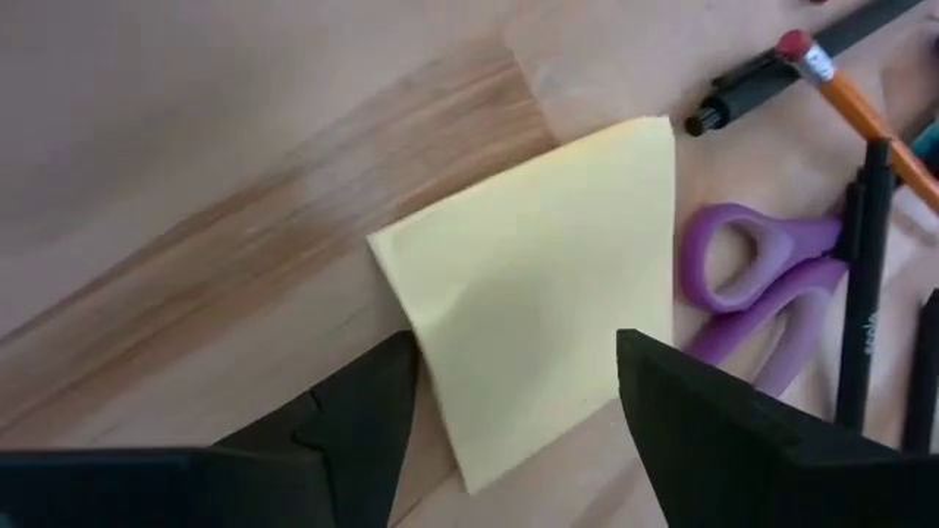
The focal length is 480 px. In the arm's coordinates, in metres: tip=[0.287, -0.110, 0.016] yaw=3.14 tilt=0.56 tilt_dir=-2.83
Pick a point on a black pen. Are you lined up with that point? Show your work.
Black pen: at (875, 176)
Spot straight below the gripper: (493, 338)
Offset right in the picture ≈ 0.139 m
Offset up in the picture ≈ 0.039 m
Picture right, in the arm's axes = (cos(yaw), sin(yaw)) = (cos(3.14), sin(3.14)) = (-1.000, 0.002)
Picture up, in the arm's axes = (-sin(yaw), cos(yaw)) = (-0.002, -1.000)
Move = offset right × picture right + offset up × picture up = 0.139 × (-1.000, 0.002) + 0.039 × (-0.002, -1.000) = (-0.139, -0.039) m
New position = tip + move = (0.287, -0.110) + (-0.139, -0.039) = (0.148, -0.149) m
Distance to move = √((-0.139)² + (-0.039)²) = 0.144 m
Lined up (within 0.02 m)? 0.144 ≥ 0.02, so no
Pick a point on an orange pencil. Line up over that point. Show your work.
Orange pencil: at (800, 50)
Spot straight below the gripper: (493, 338)
Offset right in the picture ≈ 0.093 m
Offset up in the picture ≈ 0.075 m
Picture right, in the arm's axes = (cos(yaw), sin(yaw)) = (cos(3.14), sin(3.14)) = (-1.000, 0.002)
Picture up, in the arm's axes = (-sin(yaw), cos(yaw)) = (-0.002, -1.000)
Move = offset right × picture right + offset up × picture up = 0.093 × (-1.000, 0.002) + 0.075 × (-0.002, -1.000) = (-0.093, -0.075) m
New position = tip + move = (0.287, -0.110) + (-0.093, -0.075) = (0.194, -0.185) m
Distance to move = √((-0.093)² + (-0.075)²) = 0.119 m
Lined up already (within 0.02 m)? 0.119 ≥ 0.02, so no
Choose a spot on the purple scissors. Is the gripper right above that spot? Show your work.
Purple scissors: at (790, 279)
Spot straight below the gripper: (493, 338)
Offset right in the picture ≈ 0.113 m
Offset up in the picture ≈ 0.005 m
Picture right, in the arm's axes = (cos(yaw), sin(yaw)) = (cos(3.14), sin(3.14)) = (-1.000, 0.002)
Picture up, in the arm's axes = (-sin(yaw), cos(yaw)) = (-0.002, -1.000)
Move = offset right × picture right + offset up × picture up = 0.113 × (-1.000, 0.002) + 0.005 × (-0.002, -1.000) = (-0.113, -0.005) m
New position = tip + move = (0.287, -0.110) + (-0.113, -0.005) = (0.174, -0.115) m
Distance to move = √((-0.113)² + (-0.005)²) = 0.113 m
Lined up (within 0.02 m)? 0.113 ≥ 0.02, so no
